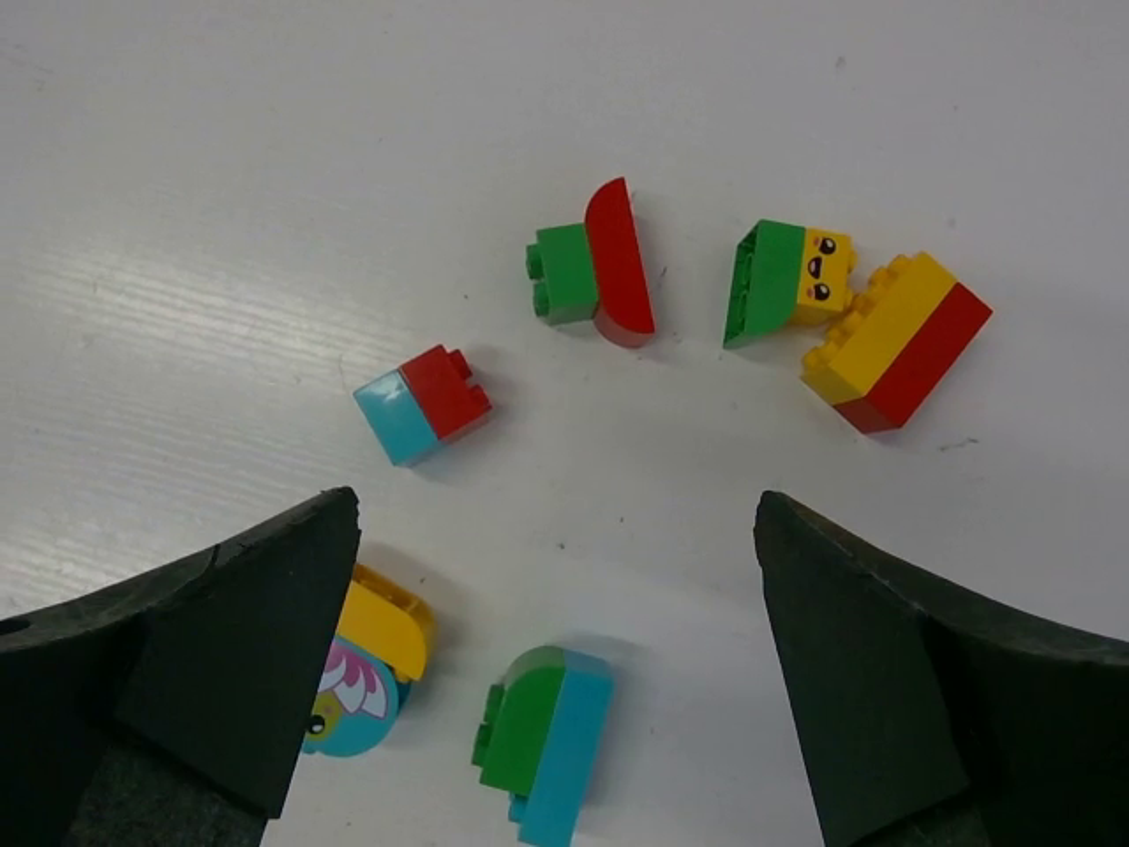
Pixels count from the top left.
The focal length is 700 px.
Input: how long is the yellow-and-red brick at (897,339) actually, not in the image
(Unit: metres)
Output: Approximately 0.070 metres.
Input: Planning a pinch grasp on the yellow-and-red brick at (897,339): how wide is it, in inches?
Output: I'd put it at 1.7 inches.
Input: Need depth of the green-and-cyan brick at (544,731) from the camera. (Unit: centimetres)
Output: Maybe 25.1 centimetres.
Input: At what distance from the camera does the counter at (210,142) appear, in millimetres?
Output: Roughly 291 millimetres.
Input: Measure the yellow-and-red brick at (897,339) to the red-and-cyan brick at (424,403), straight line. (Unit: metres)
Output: Close to 0.186 metres.
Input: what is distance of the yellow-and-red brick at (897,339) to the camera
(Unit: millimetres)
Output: 274 millimetres or so.
